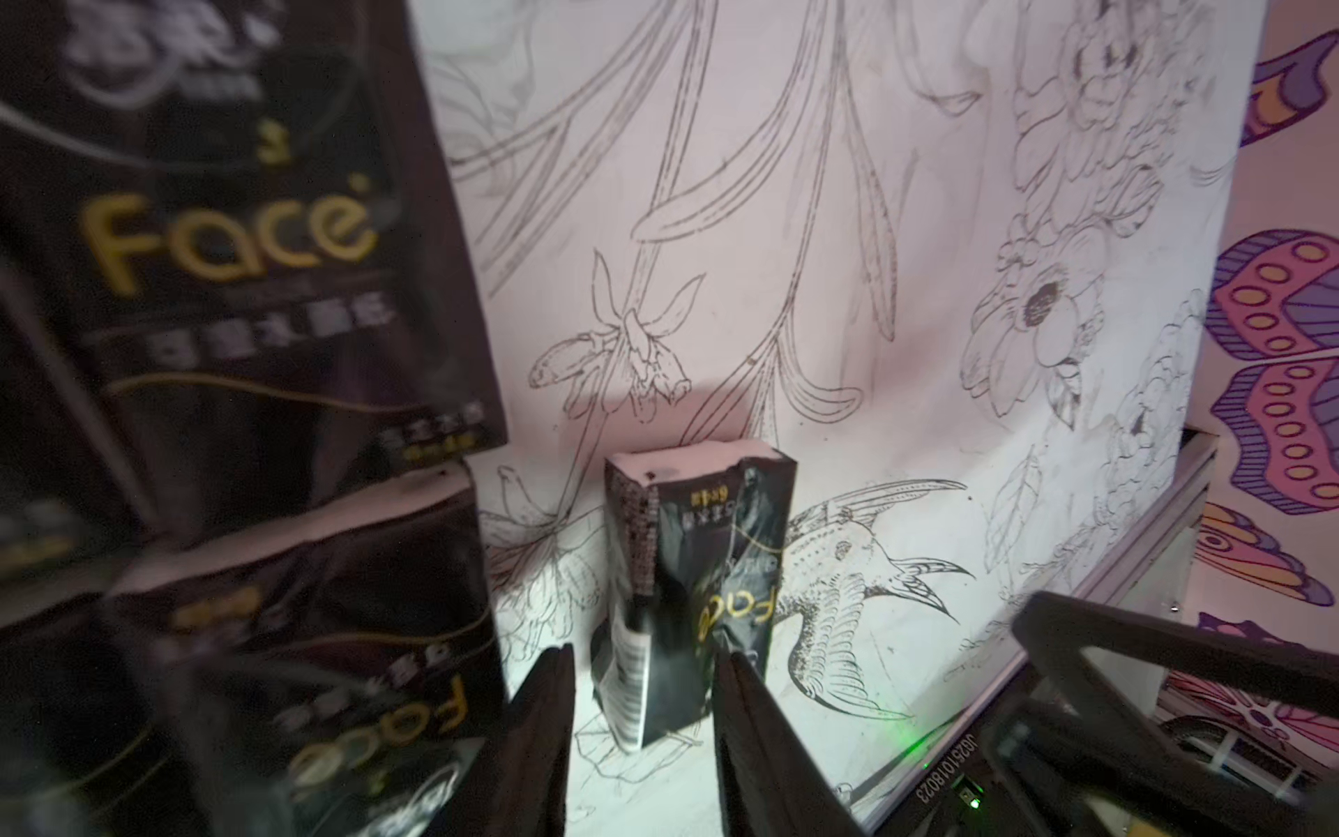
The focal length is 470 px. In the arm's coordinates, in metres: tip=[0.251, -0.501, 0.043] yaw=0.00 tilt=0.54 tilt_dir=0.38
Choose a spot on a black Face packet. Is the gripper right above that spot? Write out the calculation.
Black Face packet: at (318, 664)
Spot straight below the gripper: (636, 659)
Offset right in the image ~ -0.052 m
Offset up in the image ~ 0.021 m
Image right, in the arm's axes = (cos(yaw), sin(yaw)) = (cos(0.00), sin(0.00)) = (1.000, 0.000)
Image up, in the arm's axes = (-sin(yaw), cos(yaw)) = (0.000, 1.000)
Move = offset right * image right + offset up * image up = -0.052 * (1.000, 0.000) + 0.021 * (0.000, 1.000) = (-0.052, 0.021) m
New position = tip + move = (0.251, -0.501) + (-0.052, 0.021) = (0.199, -0.480) m
Distance to move = sqrt((-0.052)**2 + 0.021**2) = 0.056 m
Lined up (within 0.02 m)? 0.056 >= 0.02, so no
